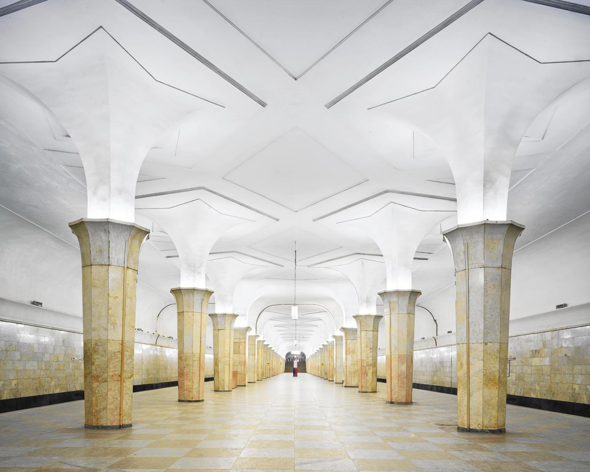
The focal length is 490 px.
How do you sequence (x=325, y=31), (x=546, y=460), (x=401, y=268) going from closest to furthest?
(x=546, y=460)
(x=325, y=31)
(x=401, y=268)

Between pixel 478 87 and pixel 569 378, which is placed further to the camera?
pixel 569 378

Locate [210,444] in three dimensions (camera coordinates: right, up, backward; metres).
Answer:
(-1.36, -3.34, -7.83)

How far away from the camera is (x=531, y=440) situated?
8.58 metres

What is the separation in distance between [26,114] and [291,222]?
10188mm

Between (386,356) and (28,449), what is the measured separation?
12.5m

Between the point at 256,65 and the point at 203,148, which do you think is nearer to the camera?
the point at 256,65

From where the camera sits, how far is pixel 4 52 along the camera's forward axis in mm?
8172

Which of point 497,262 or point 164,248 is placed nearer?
point 497,262

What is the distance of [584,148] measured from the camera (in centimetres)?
1087

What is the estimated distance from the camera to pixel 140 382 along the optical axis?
85.1ft

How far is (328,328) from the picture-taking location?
51.5m

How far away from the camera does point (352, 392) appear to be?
2384 centimetres

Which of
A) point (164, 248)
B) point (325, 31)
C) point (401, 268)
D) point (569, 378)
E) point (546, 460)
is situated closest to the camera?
point (546, 460)

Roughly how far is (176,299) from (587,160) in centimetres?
1340

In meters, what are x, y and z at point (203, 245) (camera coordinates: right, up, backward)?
(-3.34, -0.36, -17.89)

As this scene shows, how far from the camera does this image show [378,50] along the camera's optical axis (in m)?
8.59

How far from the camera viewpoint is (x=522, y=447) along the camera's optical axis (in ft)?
25.5

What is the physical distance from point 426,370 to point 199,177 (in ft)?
69.3

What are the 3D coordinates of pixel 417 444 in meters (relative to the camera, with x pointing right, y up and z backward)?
(2.00, -3.43, -8.03)

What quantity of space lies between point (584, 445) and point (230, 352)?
18907 millimetres

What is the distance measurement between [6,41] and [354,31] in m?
5.71

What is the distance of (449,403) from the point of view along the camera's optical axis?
57.0ft
